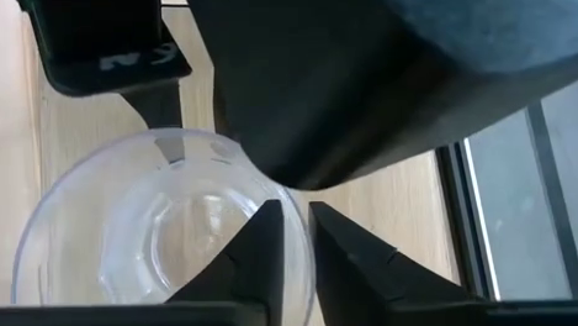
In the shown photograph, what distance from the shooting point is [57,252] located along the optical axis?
16.1cm

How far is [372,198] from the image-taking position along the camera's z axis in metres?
0.21

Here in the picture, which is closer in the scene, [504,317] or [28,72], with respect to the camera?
[504,317]

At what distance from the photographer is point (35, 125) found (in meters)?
0.30

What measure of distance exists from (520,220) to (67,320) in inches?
66.68

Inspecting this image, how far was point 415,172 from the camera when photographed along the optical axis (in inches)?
8.81

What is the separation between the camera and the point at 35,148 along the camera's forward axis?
0.974 feet

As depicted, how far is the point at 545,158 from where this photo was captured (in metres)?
1.57

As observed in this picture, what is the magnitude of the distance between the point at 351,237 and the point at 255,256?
0.073ft

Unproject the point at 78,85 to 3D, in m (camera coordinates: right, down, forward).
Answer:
(-0.045, -0.016, 0.083)

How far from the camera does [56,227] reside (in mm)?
163

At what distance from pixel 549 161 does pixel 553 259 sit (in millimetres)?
363

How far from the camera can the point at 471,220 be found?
0.39m

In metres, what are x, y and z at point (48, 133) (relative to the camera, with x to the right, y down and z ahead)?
(-0.187, -0.022, 0.301)

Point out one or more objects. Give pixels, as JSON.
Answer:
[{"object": "clear glass cup", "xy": [141, 225]}]

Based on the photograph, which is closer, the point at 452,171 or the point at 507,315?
the point at 507,315

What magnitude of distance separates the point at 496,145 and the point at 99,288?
1.59 metres

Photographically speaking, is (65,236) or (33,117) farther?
(33,117)
